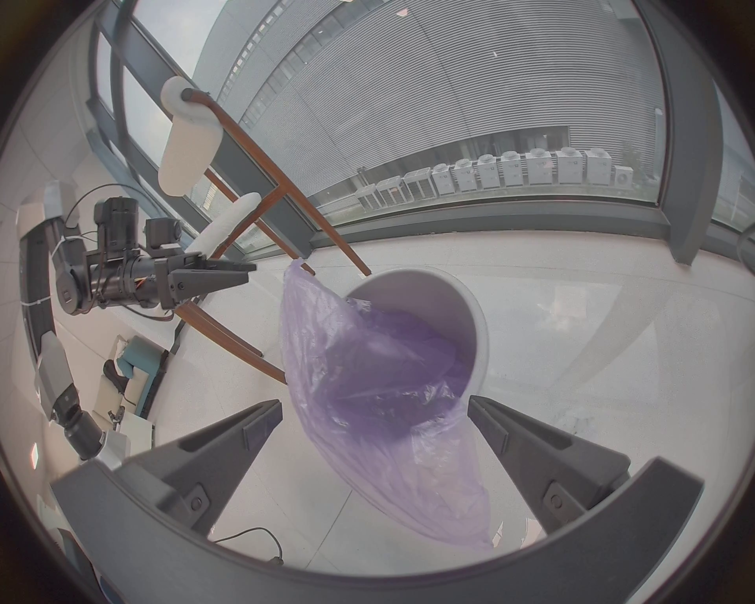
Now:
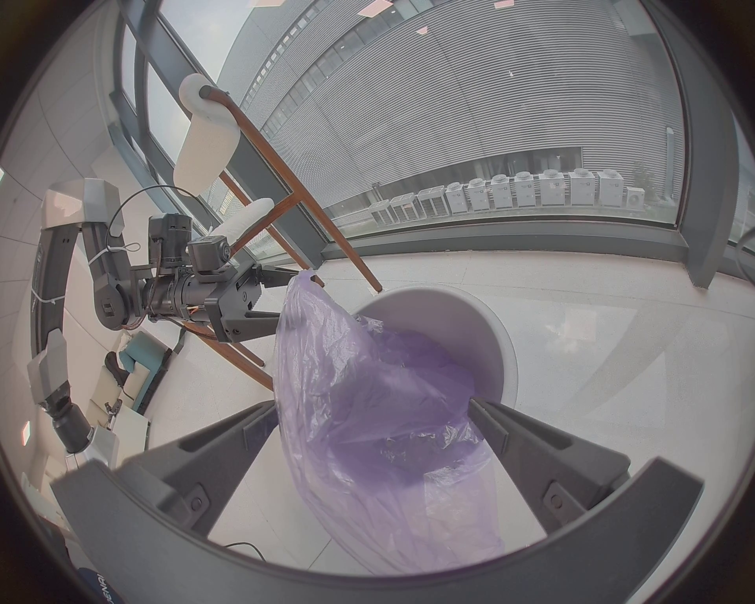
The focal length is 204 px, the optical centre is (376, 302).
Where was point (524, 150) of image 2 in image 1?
[510, 130]
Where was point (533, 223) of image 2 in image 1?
[518, 203]
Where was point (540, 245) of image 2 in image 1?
[526, 224]
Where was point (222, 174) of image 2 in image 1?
[207, 171]
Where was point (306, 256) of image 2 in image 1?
[294, 246]
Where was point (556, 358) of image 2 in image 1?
[544, 334]
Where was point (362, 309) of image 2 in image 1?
[351, 292]
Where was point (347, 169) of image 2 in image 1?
[331, 156]
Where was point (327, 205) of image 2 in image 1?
[312, 193]
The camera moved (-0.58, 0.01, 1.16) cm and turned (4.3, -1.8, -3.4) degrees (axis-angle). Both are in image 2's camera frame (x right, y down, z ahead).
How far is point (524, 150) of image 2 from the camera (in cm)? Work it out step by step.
Match in image 1: (510, 130)
Lens distortion: too large to triangulate
Depth by eye ~ 35.6 cm
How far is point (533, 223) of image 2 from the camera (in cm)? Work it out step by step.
Match in image 1: (518, 203)
Lens distortion: too large to triangulate
Depth by eye ~ 44.8 cm
